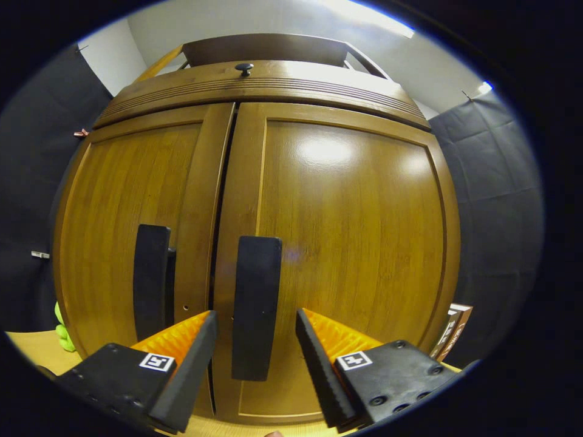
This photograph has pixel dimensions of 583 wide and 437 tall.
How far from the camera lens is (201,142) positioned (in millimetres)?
179

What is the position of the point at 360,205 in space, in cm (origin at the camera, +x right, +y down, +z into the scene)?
(6.6, -1.4, 17.8)

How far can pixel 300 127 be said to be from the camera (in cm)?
19.2

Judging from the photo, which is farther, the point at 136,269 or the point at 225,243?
the point at 225,243

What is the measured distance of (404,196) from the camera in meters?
0.185

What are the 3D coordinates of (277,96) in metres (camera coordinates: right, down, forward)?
(-0.010, -0.175, 0.203)

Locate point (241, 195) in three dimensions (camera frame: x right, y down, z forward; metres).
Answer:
(-0.044, -0.024, 0.169)

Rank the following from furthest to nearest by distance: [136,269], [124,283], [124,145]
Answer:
[124,145]
[124,283]
[136,269]

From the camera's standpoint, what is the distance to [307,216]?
6.73 inches

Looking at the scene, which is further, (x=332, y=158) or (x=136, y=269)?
(x=332, y=158)

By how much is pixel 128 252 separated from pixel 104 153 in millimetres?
174

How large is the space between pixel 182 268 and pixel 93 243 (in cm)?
13.6

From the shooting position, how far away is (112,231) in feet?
0.483

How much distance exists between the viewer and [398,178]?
18.9 centimetres

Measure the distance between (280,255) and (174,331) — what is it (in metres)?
0.092

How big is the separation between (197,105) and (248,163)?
14.0cm

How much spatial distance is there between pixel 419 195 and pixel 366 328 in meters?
0.166

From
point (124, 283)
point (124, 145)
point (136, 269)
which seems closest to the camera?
point (136, 269)

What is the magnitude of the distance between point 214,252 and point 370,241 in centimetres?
14.3

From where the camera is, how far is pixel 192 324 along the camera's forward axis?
0.104 metres

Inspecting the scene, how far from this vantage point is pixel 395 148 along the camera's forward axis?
198 millimetres

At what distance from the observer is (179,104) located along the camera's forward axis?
0.190m
